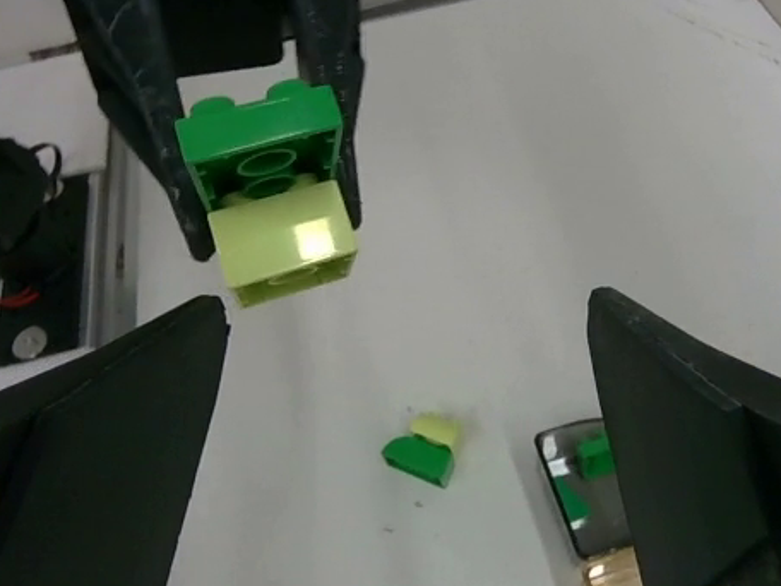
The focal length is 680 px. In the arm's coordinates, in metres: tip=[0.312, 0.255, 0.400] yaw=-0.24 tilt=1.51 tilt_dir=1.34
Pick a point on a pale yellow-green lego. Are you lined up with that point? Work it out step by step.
Pale yellow-green lego: pixel (283, 244)
Going straight down, the gripper lands at: (449, 584)
Error right in the image ≈ -0.029 m
Error up in the image ≈ 0.018 m
Image right, in the arm's axes = (cos(yaw), sin(yaw)) = (cos(-0.24), sin(-0.24)) = (0.971, -0.238)
Image up, in the arm's axes = (-sin(yaw), cos(yaw)) = (0.238, 0.971)
Move = error right * image right + error up * image up = -0.029 * (0.971, -0.238) + 0.018 * (0.238, 0.971) = (-0.024, 0.024) m
New position = tip + move = (0.312, 0.255) + (-0.024, 0.024) = (0.288, 0.279) m
Distance to move = sqrt((-0.024)^2 + 0.024^2) = 0.034 m
Lined up (within 0.02 m)? 0.034 >= 0.02, so no
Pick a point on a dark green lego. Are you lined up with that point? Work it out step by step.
Dark green lego: pixel (249, 149)
Going straight down, the gripper lands at: (449, 584)
Error right in the image ≈ -0.029 m
Error up in the image ≈ 0.020 m
Image right, in the arm's axes = (cos(yaw), sin(yaw)) = (cos(-0.24), sin(-0.24)) = (0.971, -0.238)
Image up, in the arm's axes = (-sin(yaw), cos(yaw)) = (0.238, 0.971)
Move = error right * image right + error up * image up = -0.029 * (0.971, -0.238) + 0.020 * (0.238, 0.971) = (-0.023, 0.026) m
New position = tip + move = (0.312, 0.255) + (-0.023, 0.026) = (0.289, 0.281) m
Distance to move = sqrt((-0.023)^2 + 0.026^2) = 0.035 m
Lined up (within 0.02 m)? 0.035 >= 0.02, so no
